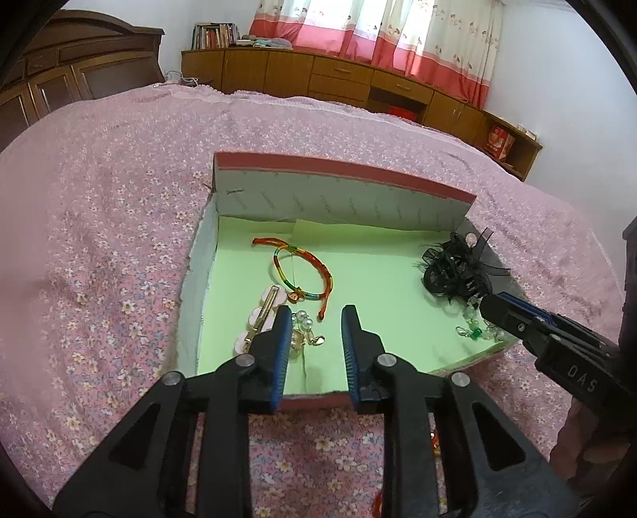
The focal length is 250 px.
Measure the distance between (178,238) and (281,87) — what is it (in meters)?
2.004

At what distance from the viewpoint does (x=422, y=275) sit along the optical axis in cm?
23.3

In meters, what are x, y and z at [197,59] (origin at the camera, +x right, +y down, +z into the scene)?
(-0.983, -1.633, 1.380)

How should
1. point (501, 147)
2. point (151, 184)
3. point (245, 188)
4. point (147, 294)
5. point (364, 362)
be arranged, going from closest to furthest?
point (364, 362) < point (147, 294) < point (245, 188) < point (151, 184) < point (501, 147)

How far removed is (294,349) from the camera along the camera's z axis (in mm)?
152

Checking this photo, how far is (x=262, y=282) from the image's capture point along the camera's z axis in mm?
192

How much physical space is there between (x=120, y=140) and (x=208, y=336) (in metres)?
0.412

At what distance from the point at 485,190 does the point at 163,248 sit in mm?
533

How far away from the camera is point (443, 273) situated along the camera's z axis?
8.19 inches

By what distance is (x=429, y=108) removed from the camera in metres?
1.785

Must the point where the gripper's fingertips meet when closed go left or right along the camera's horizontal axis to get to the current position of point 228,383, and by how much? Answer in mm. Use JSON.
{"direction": "left", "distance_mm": 26}

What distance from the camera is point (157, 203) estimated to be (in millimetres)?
231

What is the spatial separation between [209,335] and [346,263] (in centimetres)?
13.4

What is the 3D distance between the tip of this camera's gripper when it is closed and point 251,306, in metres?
0.064

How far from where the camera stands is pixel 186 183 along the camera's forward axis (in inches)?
10.28

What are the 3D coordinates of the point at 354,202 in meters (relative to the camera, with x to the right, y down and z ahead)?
(0.037, -0.048, 0.222)

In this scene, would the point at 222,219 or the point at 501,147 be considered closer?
the point at 222,219

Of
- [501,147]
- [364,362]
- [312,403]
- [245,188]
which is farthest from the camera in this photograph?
[501,147]

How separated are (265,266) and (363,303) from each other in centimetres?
8.8

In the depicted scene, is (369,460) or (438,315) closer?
(369,460)

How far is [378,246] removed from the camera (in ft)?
0.799

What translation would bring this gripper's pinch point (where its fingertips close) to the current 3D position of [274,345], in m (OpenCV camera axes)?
(-0.015, -0.001, -0.045)

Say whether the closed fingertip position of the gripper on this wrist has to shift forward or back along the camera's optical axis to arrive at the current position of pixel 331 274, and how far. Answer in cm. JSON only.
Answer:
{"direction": "forward", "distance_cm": 8.1}

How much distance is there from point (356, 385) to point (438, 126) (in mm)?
2453

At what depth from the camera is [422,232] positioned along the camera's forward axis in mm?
254

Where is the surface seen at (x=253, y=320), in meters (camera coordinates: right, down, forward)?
(-0.041, 0.044, 0.156)

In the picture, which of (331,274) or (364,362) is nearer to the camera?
(364,362)
